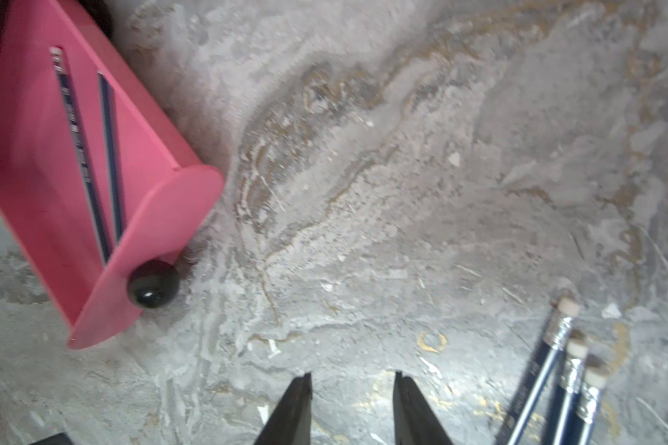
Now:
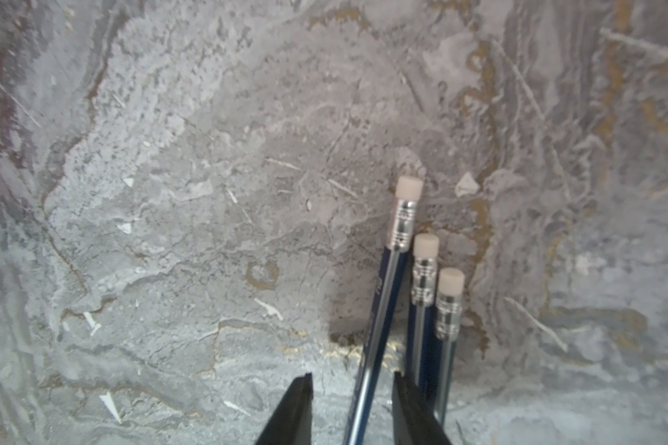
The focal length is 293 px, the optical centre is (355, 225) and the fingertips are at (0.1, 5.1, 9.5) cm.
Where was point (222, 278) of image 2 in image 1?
[397, 337]
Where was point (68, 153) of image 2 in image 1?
[300, 231]
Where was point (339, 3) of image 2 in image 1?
[531, 185]
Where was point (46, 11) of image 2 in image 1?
[317, 149]
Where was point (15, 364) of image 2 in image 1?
[192, 366]
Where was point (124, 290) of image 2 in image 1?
[311, 330]
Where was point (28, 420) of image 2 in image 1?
[184, 414]
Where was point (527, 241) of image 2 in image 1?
[658, 359]
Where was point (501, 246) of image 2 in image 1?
[636, 359]
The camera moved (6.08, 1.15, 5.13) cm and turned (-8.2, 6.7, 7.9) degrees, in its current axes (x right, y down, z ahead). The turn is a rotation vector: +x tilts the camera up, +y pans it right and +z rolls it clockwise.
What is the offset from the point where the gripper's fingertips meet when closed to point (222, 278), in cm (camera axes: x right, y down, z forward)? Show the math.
Match in image 1: (397, 337)
Lens distortion: small
With the camera's turn undone = (397, 337) rotated by (8.2, -6.7, -7.9) degrees = (373, 286)
Parallax in x = 373 - 222 = 151 px
Pixels from centre = 373 - 355 = 18 px
Depth = (focal length * move right - pixels from centre * move ahead) / parallax = (293 * 6.08 - 18 * 5.13) / 151 = (1781.44 - 92.34) / 151 = 1689.1 / 151 = 11.2 cm
Right of the camera = (x - centre x) * depth / focal length = (222 - 355) * 11.2 / 293 = -5.1 cm
Down from the camera = (y - centre y) * depth / focal length = (278 - 225) * 11.2 / 293 = 2.0 cm
From the fingertips = (right, down, depth) - fingertips = (-5.1, 2.0, 11.2) - (0.1, 5.1, 9.5) = (-5.2, -3.1, 1.7) cm
Would the fingertips close on that exact spot? no
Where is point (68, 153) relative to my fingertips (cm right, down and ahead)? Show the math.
Match in image 1: (300, 231)
Lens distortion: small
With the camera's turn undone = (300, 231) rotated by (8.2, -6.7, -7.9) degrees = (262, 199)
Parallax in x = 262 - 68 = 194 px
Pixels from centre = 262 - 355 = -93 px
Depth = (focal length * move right - pixels from centre * move ahead) / parallax = (293 * 6.08 - (-93) * 5.13) / 194 = (1781.44 - (-477.09)) / 194 = 2258.53 / 194 = 11.6 cm
Right of the camera: about -11.4 cm
Down from the camera: about -2.7 cm
From the fingertips = (right, down, depth) - fingertips = (-11.4, -2.7, 11.6) - (0.1, 5.1, 9.5) = (-11.5, -7.8, 2.1) cm
Would the fingertips close on that exact spot? no
